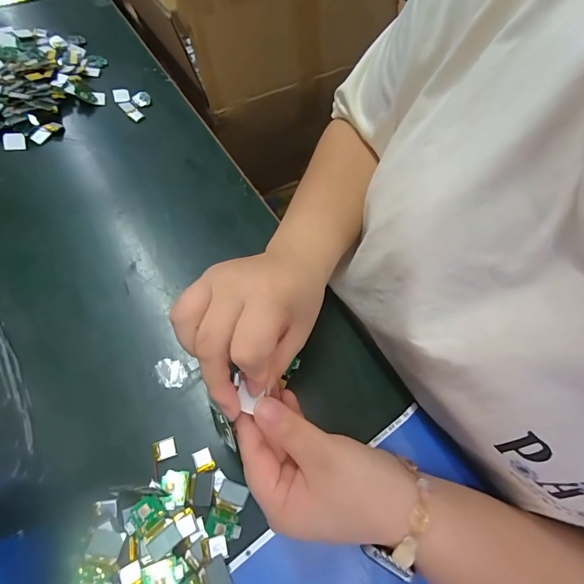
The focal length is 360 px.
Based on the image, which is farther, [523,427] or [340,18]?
[340,18]

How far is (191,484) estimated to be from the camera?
274 mm

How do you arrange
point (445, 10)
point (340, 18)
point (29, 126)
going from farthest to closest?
point (340, 18)
point (29, 126)
point (445, 10)

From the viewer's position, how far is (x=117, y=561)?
0.24 meters

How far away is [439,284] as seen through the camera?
0.23 metres

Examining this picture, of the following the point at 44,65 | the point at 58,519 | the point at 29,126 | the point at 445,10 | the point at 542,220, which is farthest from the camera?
the point at 44,65

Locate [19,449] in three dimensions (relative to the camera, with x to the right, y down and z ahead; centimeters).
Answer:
(-19.1, 11.0, 25.4)

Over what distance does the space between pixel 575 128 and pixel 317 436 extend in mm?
213

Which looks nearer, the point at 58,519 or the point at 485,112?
the point at 485,112

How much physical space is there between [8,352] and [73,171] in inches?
8.30

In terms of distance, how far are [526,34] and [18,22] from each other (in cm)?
66.1

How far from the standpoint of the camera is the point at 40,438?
292 millimetres

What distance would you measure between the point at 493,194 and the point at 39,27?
66.1 centimetres

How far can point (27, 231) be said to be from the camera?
0.37 meters

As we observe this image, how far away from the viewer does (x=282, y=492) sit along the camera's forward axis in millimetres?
216

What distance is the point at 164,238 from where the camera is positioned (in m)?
0.38

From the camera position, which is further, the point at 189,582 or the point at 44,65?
the point at 44,65

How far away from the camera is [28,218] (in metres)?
0.38

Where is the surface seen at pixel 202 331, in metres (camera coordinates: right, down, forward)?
(-0.053, 0.023, 0.216)

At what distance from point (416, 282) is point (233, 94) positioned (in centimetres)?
43.8

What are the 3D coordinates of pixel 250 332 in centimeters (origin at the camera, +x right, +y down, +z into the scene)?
(-2.3, 2.2, 20.0)

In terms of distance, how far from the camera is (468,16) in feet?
0.72

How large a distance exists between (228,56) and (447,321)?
0.47m
